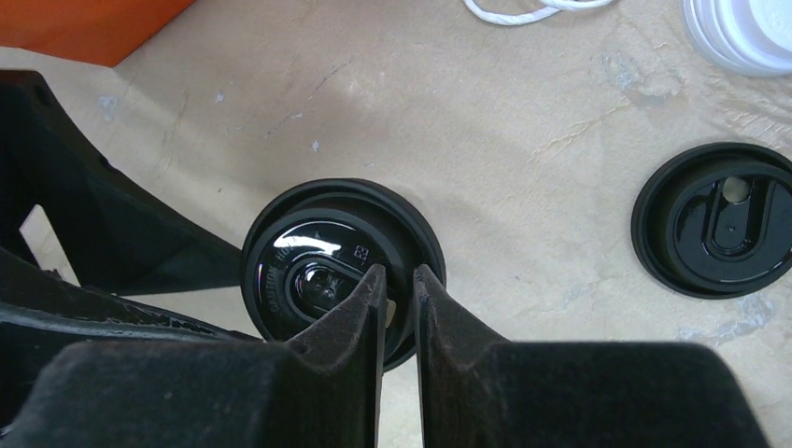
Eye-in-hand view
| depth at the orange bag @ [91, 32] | 22.2 centimeters. |
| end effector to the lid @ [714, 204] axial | 6.1 centimeters. |
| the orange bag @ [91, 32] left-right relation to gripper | Left. |
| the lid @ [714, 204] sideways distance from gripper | 16.6 centimeters right. |
